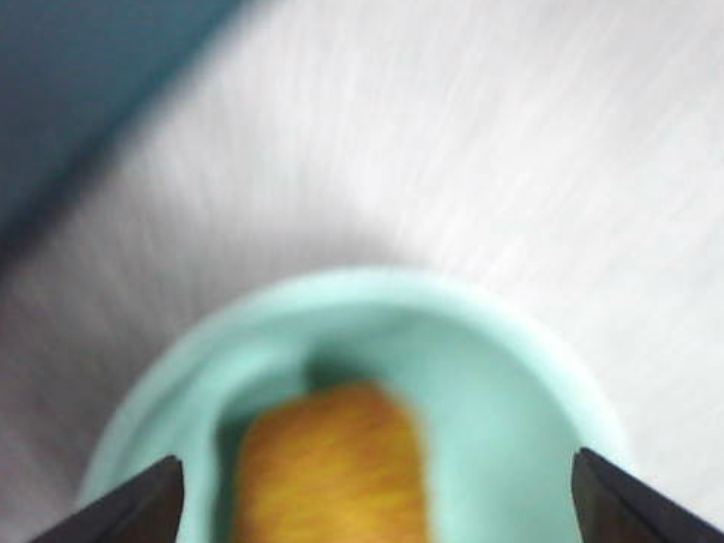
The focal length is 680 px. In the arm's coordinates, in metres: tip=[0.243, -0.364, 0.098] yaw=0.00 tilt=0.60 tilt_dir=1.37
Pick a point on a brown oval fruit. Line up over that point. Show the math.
Brown oval fruit: pixel (334, 525)
Going straight down, the gripper lands at: (365, 470)
Error right in the image ≈ -0.007 m
Error up in the image ≈ -0.011 m
Image right, in the arm's axes = (cos(yaw), sin(yaw)) = (cos(0.00), sin(0.00)) = (1.000, 0.000)
Image up, in the arm's axes = (-sin(yaw), cos(yaw)) = (0.000, 1.000)
Move = error right × image right + error up × image up = -0.007 × (1.000, 0.000) + (-0.011) × (0.000, 1.000) = (-0.007, -0.011) m
Target = tip + move = (0.243, -0.364) + (-0.007, -0.011) = (0.236, -0.375) m
Distance to move = √((-0.007)² + (-0.011)²) = 0.013 m
Already lined up (within 0.02 m)? 0.013 < 0.02, so yes
